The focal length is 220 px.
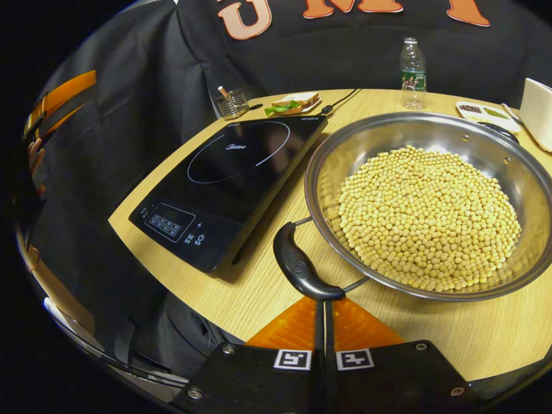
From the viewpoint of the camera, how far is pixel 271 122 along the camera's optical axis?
1.288ft

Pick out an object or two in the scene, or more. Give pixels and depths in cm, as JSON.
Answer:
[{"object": "induction cooktop", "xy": [228, 186], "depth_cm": 28.0}]

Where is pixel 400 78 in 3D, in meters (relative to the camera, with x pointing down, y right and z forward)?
(-0.525, 0.410, 0.520)

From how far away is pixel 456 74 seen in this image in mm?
368

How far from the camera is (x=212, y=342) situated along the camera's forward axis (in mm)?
281

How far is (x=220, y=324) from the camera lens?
0.201 meters

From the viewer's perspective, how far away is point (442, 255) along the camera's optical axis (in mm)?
151

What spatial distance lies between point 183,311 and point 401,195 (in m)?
0.418

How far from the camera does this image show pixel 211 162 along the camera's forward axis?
34.9 cm

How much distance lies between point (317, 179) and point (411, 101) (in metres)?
0.417

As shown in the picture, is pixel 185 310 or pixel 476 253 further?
pixel 185 310

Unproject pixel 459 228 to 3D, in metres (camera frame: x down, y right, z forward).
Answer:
(0.028, 0.191, 0.159)

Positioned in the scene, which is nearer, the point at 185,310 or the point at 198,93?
the point at 185,310

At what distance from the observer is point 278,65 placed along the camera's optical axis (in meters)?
0.707

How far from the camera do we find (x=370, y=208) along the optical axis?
22.2 cm

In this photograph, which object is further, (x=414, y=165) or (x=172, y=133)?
(x=172, y=133)

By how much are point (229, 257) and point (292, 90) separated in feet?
2.826

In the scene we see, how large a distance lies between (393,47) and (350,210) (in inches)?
27.86
